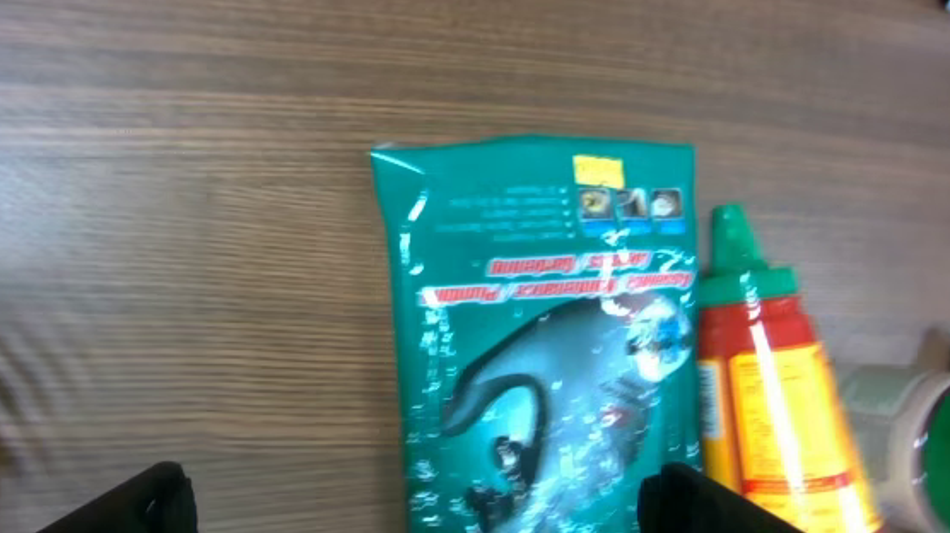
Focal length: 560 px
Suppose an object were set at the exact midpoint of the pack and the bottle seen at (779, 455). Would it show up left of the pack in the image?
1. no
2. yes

1.

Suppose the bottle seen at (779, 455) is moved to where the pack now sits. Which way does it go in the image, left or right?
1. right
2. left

2.

